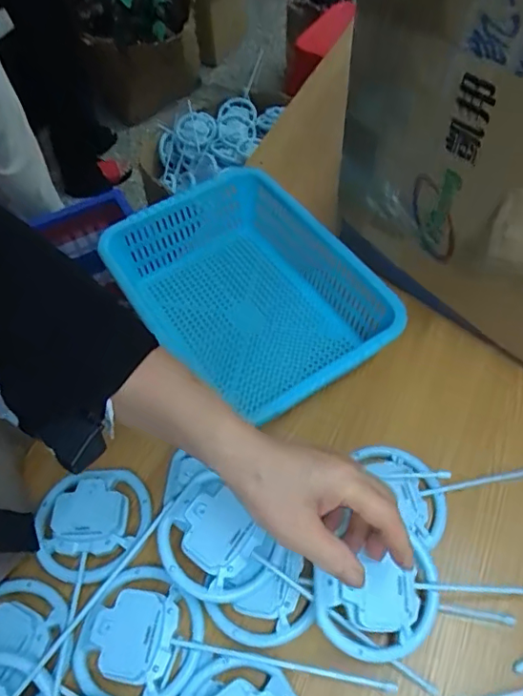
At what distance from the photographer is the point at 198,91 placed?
7.723ft

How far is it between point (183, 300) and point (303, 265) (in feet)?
0.484

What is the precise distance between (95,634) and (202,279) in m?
0.387

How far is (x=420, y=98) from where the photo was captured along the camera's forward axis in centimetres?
42.5

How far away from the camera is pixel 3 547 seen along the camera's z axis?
1.308 ft

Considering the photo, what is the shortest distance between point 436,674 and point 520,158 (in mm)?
413

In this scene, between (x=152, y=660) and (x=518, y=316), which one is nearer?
(x=152, y=660)

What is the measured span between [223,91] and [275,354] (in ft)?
6.627

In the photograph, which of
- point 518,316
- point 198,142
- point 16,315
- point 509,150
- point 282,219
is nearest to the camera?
point 16,315

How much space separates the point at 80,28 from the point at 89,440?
206.9 cm

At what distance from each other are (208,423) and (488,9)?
0.337 m

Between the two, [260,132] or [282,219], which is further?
[260,132]

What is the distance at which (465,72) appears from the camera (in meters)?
0.391

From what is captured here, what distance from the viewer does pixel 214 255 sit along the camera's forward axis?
0.662 metres

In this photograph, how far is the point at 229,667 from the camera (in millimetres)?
418

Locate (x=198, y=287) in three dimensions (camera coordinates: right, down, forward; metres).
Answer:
(-0.076, -0.073, 0.644)

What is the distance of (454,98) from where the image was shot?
41.3cm

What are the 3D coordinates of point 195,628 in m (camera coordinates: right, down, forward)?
(-0.054, 0.227, 0.435)

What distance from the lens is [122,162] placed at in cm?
207.9

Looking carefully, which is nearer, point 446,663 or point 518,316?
point 446,663

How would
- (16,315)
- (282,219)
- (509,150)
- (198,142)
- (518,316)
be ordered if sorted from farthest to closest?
(198,142), (282,219), (518,316), (509,150), (16,315)

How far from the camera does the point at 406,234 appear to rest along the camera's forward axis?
0.546m

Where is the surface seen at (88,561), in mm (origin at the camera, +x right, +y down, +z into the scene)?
(-151, 186, 469)
